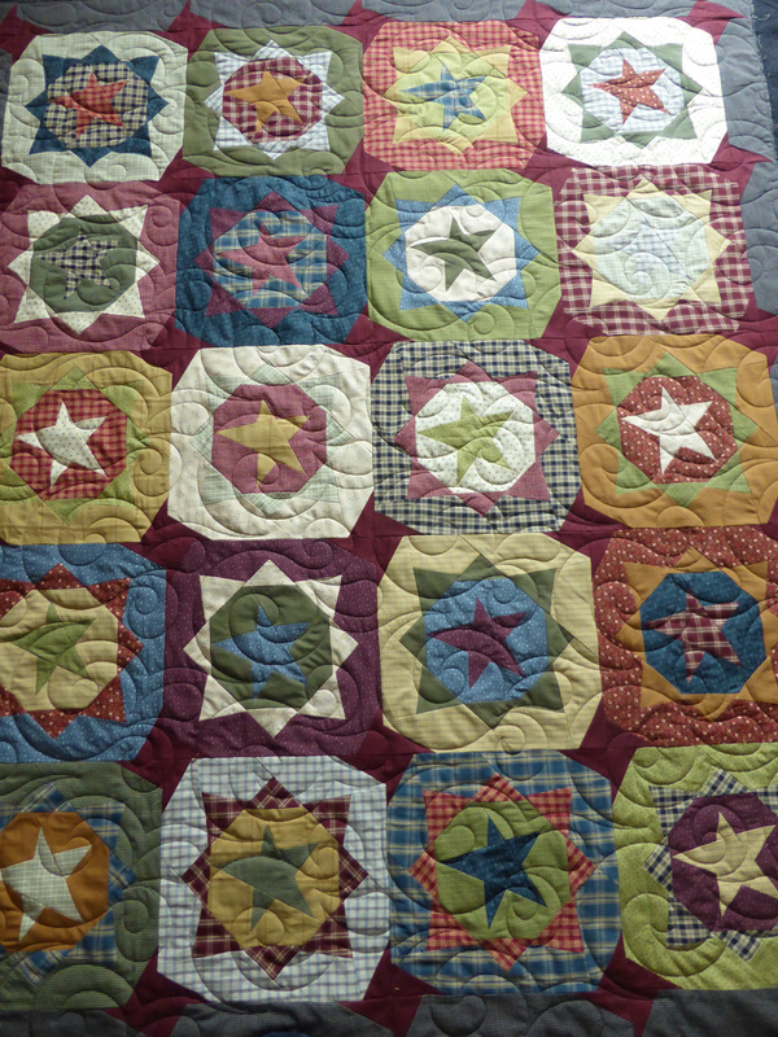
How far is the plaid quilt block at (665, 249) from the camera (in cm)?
139.4
